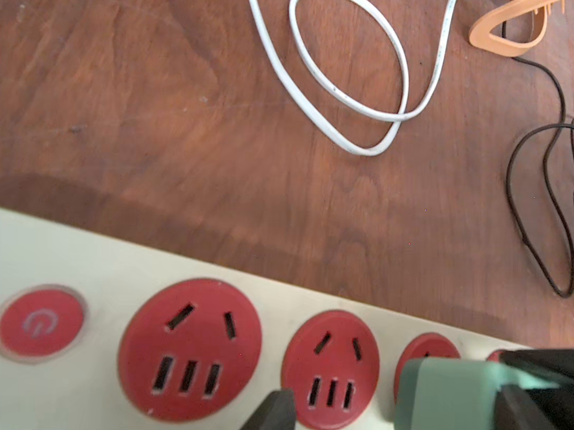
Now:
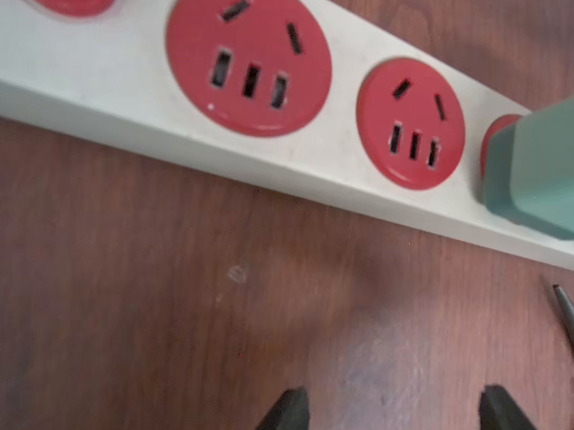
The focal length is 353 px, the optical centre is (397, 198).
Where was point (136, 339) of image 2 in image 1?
out of view
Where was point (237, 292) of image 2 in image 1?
out of view
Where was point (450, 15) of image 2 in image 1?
[384, 240]
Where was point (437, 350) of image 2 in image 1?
out of view
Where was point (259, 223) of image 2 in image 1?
out of view
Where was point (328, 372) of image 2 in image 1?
out of view
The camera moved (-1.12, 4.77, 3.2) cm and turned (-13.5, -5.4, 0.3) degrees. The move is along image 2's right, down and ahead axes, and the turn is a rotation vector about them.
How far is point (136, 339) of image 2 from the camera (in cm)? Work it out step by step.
Match in image 1: out of view, so can't triangulate
Estimated depth ≈ 9.0 cm
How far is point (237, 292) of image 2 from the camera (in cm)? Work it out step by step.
Match in image 1: out of view, so can't triangulate
Estimated depth ≈ 10.1 cm
